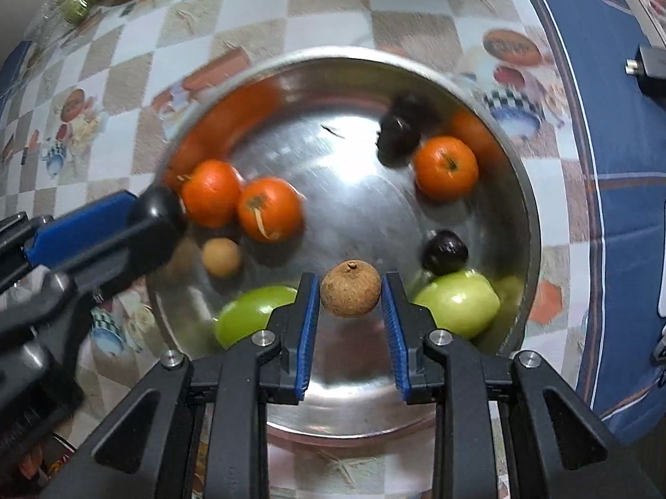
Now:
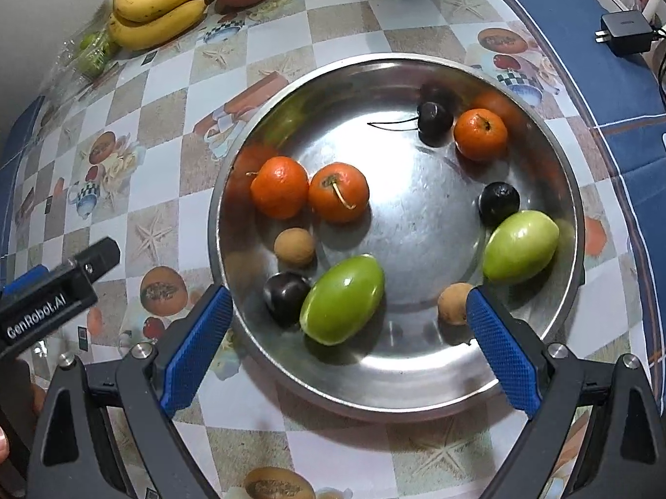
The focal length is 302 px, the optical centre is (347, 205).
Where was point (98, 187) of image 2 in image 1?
[65, 148]
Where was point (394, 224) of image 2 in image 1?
[325, 249]
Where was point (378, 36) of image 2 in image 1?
[362, 20]
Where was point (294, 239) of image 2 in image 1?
[217, 252]
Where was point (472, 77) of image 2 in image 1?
[452, 97]
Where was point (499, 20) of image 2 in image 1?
[515, 21]
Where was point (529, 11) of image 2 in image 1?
[556, 17]
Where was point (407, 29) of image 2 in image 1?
[400, 13]
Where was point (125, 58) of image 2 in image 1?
[108, 5]
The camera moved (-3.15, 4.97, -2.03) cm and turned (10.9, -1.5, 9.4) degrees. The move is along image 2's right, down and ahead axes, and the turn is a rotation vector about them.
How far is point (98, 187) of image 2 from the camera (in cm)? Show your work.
In image 1: (65, 148)
Lens distortion: too large to triangulate
Depth ≈ 24.4 cm
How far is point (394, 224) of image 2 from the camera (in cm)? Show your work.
In image 1: (325, 249)
Lens distortion: small
Corrected for the turn = (325, 249) rotated by (-10.9, 1.5, -9.4) degrees = (345, 312)
Shift in y = 312 − 224 = 88 px
Pixels from centre = 312 − 205 = 107 px
Depth = (focal length × move down − pixels from centre × move ahead) / shift = (302 × 4.97 − 107 × (-2.03)) / 88 = (1500.94 − (-217.21)) / 88 = 1718.15 / 88 = 19.5 cm
